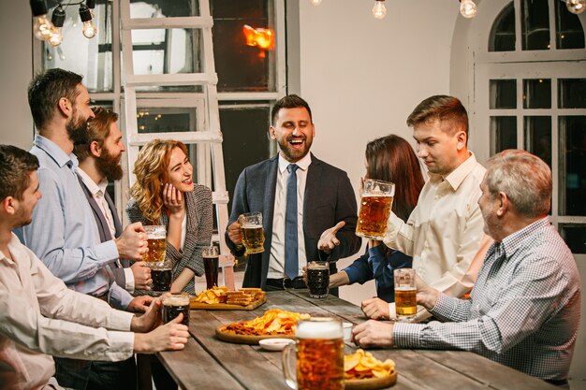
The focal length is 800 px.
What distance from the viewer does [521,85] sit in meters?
5.79

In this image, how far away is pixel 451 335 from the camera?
2574 millimetres

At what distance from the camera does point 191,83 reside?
5125 millimetres

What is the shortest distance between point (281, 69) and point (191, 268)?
213cm

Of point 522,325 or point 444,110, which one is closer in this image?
point 522,325

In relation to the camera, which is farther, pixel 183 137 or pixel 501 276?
pixel 183 137

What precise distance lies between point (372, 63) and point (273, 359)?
347cm

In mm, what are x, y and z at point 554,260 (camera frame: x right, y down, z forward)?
(838, 210, 2547)

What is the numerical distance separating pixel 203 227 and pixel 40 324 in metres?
1.83

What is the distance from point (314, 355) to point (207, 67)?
3628 mm

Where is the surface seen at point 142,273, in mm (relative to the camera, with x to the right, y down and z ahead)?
(-712, 372, 3768)

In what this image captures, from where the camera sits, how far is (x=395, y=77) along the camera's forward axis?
5648 mm

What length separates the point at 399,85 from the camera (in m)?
5.65

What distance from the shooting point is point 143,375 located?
3562 mm

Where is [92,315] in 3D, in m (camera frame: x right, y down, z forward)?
(-0.77, 0.46, 3.04)

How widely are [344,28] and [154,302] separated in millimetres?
3201

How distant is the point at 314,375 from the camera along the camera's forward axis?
1.84 m

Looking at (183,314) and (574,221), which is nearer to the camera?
(183,314)

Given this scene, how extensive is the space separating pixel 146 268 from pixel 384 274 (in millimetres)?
1193

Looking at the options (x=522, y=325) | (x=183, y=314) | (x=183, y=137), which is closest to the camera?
(x=522, y=325)

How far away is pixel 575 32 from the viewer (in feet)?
18.8

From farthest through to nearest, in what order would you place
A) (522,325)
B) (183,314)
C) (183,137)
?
(183,137) > (183,314) > (522,325)

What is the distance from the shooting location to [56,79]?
3.59 meters
